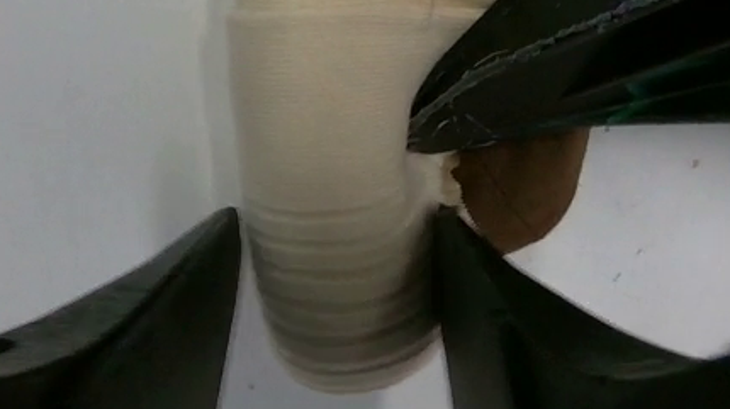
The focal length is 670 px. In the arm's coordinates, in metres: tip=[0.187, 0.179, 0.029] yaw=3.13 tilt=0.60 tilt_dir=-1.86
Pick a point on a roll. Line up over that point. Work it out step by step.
Roll: pixel (336, 265)
Where the gripper would land: (334, 225)
Gap right in the image: about -0.002 m
Gap up in the image: about -0.002 m
Image right, in the arm's axes = (cos(yaw), sin(yaw)) = (cos(3.13), sin(3.13)) = (-1.000, 0.012)
Image up, in the arm's axes = (-sin(yaw), cos(yaw)) = (-0.012, -1.000)
Move = gap right * image right + gap up * image up = -0.002 * (-1.000, 0.012) + (-0.002) * (-0.012, -1.000) = (0.002, 0.002) m
New position = tip + move = (0.187, 0.179) + (0.002, 0.002) = (0.189, 0.181) m
Length of the move = sqrt(0.002^2 + 0.002^2) = 0.003 m
Lined up already (within 0.02 m)? 0.003 < 0.02, so yes
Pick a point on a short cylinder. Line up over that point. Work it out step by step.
Short cylinder: pixel (328, 112)
Where the gripper would land: (334, 225)
Gap right in the image: about -0.003 m
Gap up in the image: about 0.030 m
Image right, in the arm's axes = (cos(yaw), sin(yaw)) = (cos(3.13), sin(3.13)) = (-1.000, 0.012)
Image up, in the arm's axes = (-sin(yaw), cos(yaw)) = (-0.012, -1.000)
Move = gap right * image right + gap up * image up = -0.003 * (-1.000, 0.012) + 0.030 * (-0.012, -1.000) = (0.003, -0.030) m
New position = tip + move = (0.187, 0.179) + (0.003, -0.030) = (0.190, 0.149) m
Length of the move = sqrt(0.003^2 + (-0.030)^2) = 0.030 m
Lined up already (within 0.02 m)? 0.030 >= 0.02, so no
